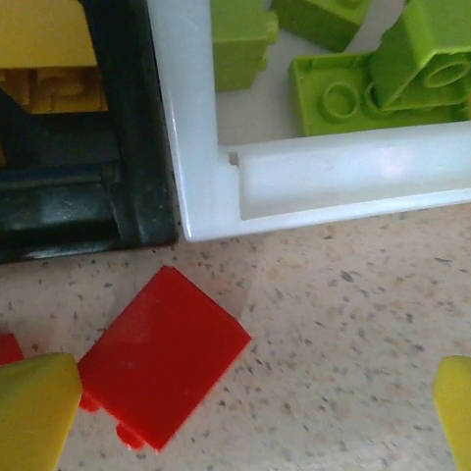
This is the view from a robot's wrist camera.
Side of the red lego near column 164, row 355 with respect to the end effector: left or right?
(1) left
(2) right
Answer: 1
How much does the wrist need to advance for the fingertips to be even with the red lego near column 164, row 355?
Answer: 7 mm
